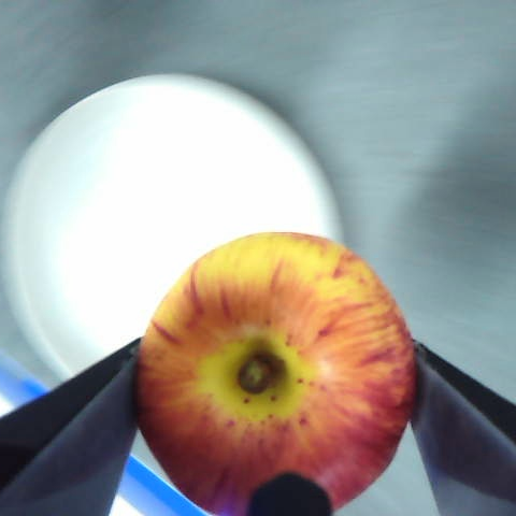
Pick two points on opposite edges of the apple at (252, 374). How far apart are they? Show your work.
Physical size ≈ 6.4 cm
Endpoints: (138, 374), (414, 374)
Apparent size = 414 - 138 = 276 px
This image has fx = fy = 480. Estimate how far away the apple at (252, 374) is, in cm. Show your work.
Depth = focal length × physical size / apparent size = 480 × 6.4 / 276 = 11.1 cm
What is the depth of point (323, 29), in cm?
28.3
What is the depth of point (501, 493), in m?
0.086
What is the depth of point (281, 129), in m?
0.290
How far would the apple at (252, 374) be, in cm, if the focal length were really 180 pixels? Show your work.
Depth = focal length × physical size / apparent size = 180 × 6.4 / 276 = 4.2 cm
